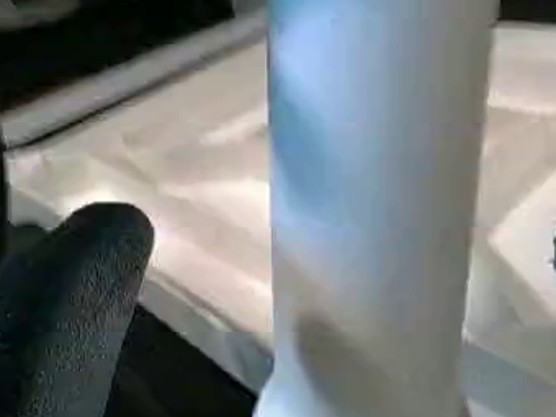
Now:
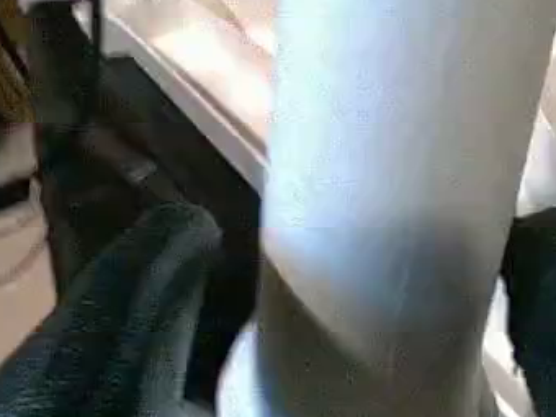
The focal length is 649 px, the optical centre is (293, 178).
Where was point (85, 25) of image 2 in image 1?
out of view
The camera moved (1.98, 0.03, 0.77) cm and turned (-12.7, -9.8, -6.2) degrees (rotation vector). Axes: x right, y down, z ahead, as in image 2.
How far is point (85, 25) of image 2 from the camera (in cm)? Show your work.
In image 1: out of view, so can't triangulate
Estimated depth ≈ 54.7 cm
